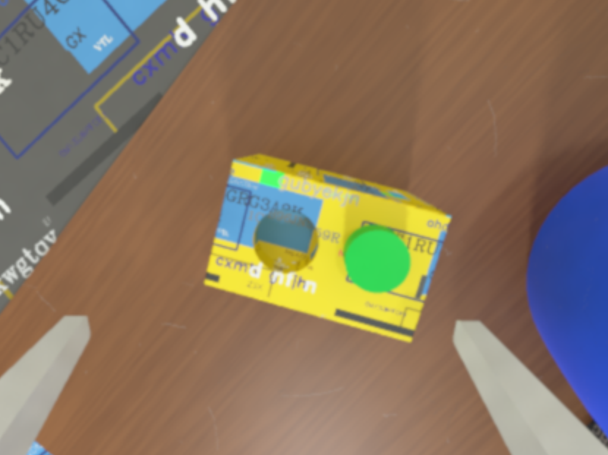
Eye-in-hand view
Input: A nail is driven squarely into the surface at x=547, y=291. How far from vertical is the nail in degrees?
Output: 80 deg
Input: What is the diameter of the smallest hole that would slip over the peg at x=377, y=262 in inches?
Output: 0.8 inches
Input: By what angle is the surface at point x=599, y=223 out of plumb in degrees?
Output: 7 deg
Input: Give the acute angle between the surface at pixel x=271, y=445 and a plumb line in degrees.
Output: 90 deg
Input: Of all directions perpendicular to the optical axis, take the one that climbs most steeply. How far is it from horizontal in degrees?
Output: 12 deg
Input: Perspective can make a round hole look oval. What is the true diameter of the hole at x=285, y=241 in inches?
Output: 0.9 inches
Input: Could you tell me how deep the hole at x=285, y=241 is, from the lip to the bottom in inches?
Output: 0.5 inches
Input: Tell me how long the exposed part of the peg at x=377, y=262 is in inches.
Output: 0.4 inches
